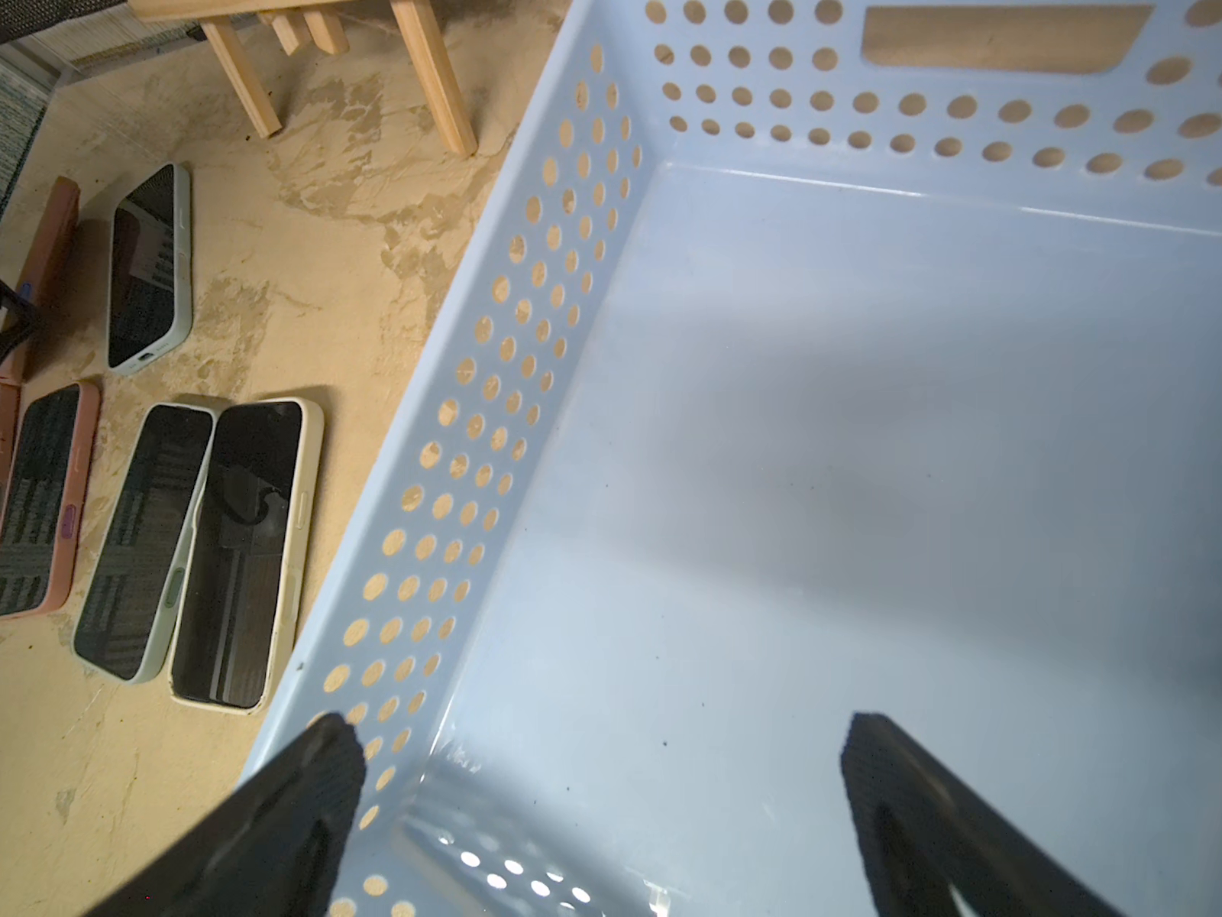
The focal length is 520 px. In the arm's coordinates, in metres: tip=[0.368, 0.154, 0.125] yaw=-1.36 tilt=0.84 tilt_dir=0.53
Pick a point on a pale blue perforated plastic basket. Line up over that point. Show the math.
Pale blue perforated plastic basket: at (851, 425)
Spot straight below the gripper: (698, 694)
Error right in the image ≈ 0.062 m
Error up in the image ≈ 0.090 m
Image right, in the arm's axes = (cos(yaw), sin(yaw)) = (cos(-1.36), sin(-1.36)) = (0.209, -0.978)
Image up, in the arm's axes = (-sin(yaw), cos(yaw)) = (0.978, 0.209)
Move = error right × image right + error up × image up = 0.062 × (0.209, -0.978) + 0.090 × (0.978, 0.209) = (0.101, -0.042) m
Target = tip + move = (0.368, 0.154) + (0.101, -0.042) = (0.469, 0.112) m
Length of the move = √(0.101² + (-0.042)²) = 0.109 m
Lined up already (within 0.02 m)? 0.109 ≥ 0.02, so no
